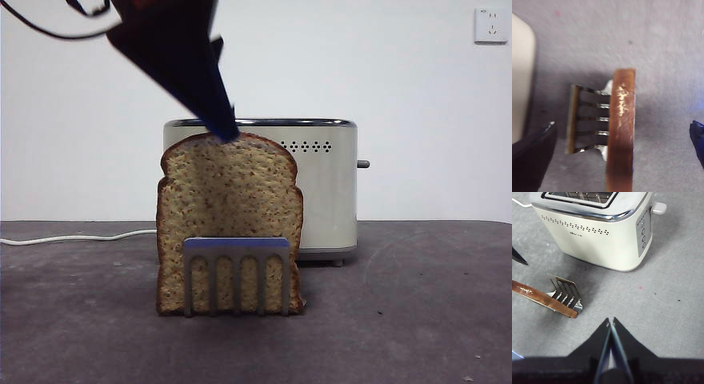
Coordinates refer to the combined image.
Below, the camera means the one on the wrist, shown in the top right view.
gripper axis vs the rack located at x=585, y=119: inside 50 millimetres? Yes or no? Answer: No.
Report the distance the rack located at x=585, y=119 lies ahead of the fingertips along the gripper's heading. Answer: 140 millimetres.
